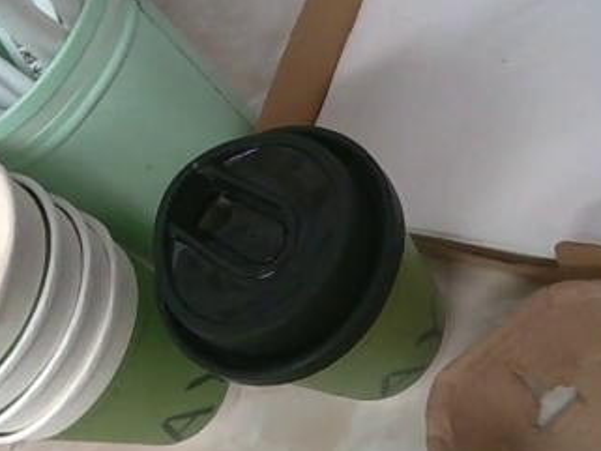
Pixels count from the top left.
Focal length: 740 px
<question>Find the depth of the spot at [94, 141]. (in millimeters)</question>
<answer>approx. 282 mm</answer>
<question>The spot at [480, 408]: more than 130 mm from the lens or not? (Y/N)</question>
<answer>Y</answer>
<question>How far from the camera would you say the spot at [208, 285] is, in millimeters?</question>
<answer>approx. 235 mm</answer>
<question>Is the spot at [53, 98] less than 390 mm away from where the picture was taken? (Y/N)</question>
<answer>Y</answer>
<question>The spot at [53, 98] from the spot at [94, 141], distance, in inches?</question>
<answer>approx. 1.0 in</answer>
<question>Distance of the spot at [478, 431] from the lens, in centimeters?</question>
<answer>approx. 26.7 cm</answer>
